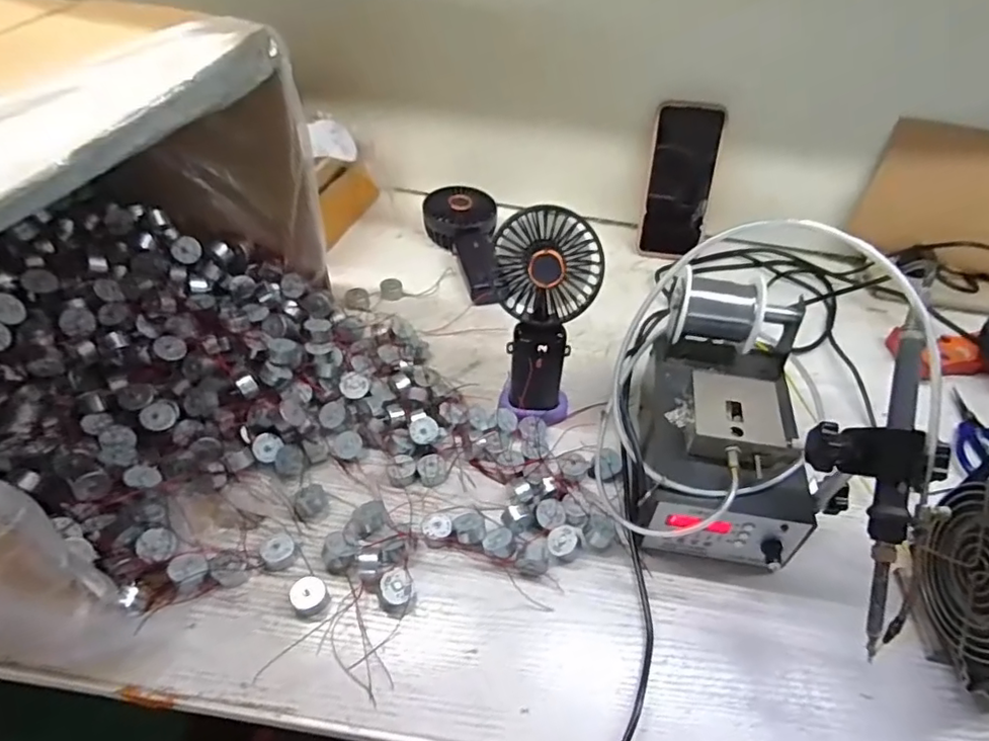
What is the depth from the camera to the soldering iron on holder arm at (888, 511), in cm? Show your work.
Edges: (911, 318), (869, 656)
True span across the line of sight ~ 20.6 cm
Span in the image = sqrt((911 - 869)**2 + (656 - 318)**2) = 341 px
Focal length ~ 580 px
Depth = focal length * true span / span in the image = 580 * 20.6 / 341 = 35.0 cm
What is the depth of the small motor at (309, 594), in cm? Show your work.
Edges: (309, 575), (309, 618)
True span across the line of sight ~ 3.0 cm
Span in the image = 618 - 575 = 43 px
Depth = focal length * true span / span in the image = 580 * 3.0 / 43 = 40.5 cm
